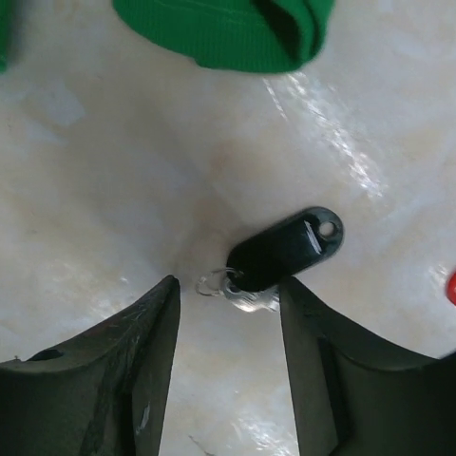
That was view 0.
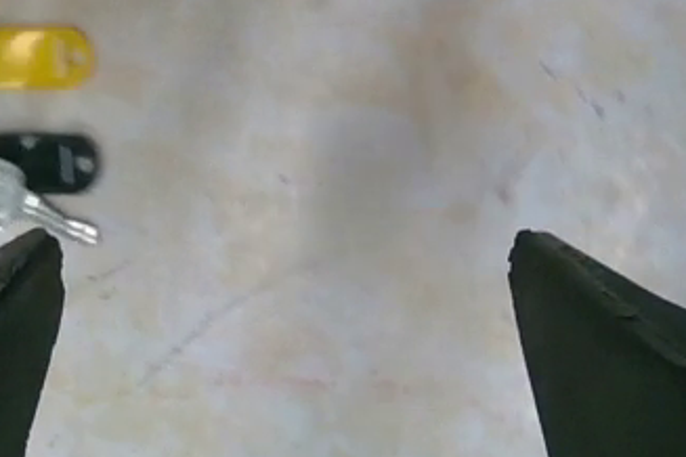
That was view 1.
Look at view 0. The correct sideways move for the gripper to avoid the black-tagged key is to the left.
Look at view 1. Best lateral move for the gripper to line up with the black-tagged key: left.
